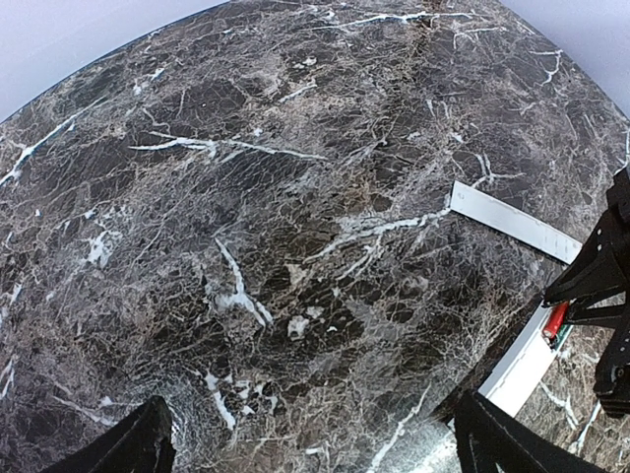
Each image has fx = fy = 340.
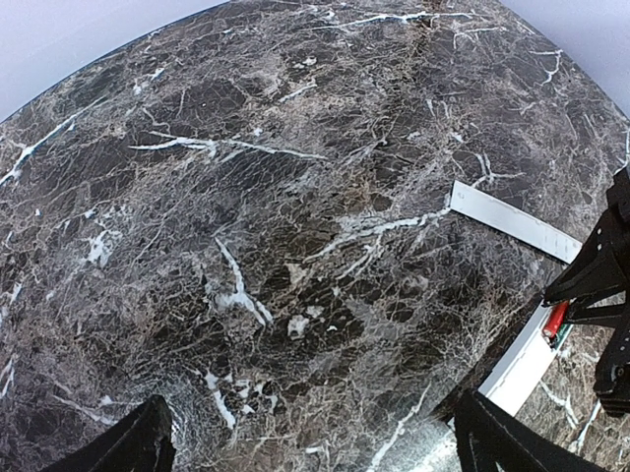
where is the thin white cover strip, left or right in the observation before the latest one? right
